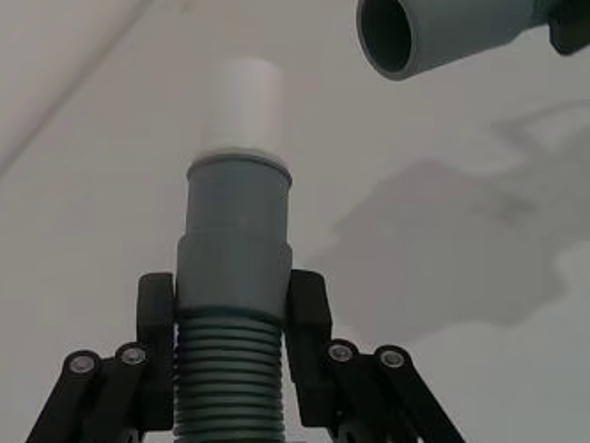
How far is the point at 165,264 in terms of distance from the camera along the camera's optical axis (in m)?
0.363

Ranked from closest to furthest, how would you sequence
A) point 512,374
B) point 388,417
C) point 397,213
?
1. point 388,417
2. point 512,374
3. point 397,213

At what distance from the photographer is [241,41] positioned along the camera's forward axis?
1.600ft

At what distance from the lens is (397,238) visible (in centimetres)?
35.8

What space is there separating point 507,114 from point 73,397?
331 millimetres

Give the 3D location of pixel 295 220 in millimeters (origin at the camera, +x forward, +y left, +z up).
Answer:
(373, 1, 1)

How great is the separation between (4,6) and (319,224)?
8.77 inches

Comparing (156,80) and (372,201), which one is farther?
(156,80)

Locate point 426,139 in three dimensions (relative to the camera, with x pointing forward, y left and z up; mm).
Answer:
(403, -72, 46)

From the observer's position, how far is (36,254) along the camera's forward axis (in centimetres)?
37.7

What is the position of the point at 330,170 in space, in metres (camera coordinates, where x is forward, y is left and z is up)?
(0.395, -0.019, 0.028)

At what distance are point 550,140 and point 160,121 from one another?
227mm

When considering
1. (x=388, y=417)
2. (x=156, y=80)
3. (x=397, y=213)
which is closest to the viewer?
(x=388, y=417)

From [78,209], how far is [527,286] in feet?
0.792

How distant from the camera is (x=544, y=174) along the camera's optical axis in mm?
372

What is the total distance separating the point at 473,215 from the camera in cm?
36.3

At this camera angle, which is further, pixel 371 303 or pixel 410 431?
pixel 371 303

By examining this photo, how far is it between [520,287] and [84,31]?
0.323 m

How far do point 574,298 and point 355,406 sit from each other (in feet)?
0.693

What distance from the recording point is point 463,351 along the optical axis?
1.030 feet

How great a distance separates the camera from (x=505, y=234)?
0.352 m

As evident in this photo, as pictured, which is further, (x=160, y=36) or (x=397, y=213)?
(x=160, y=36)

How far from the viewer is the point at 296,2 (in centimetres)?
51.3
